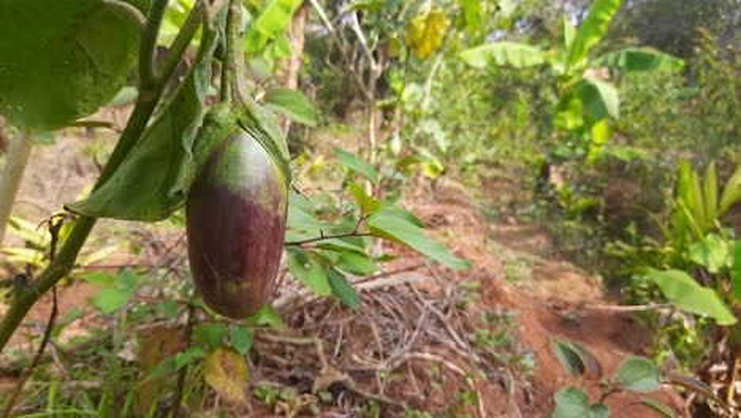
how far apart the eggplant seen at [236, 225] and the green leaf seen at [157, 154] about 7.1 cm
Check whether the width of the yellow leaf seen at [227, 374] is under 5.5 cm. yes
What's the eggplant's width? about 4.4 cm
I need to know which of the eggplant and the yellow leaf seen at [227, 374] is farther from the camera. the yellow leaf
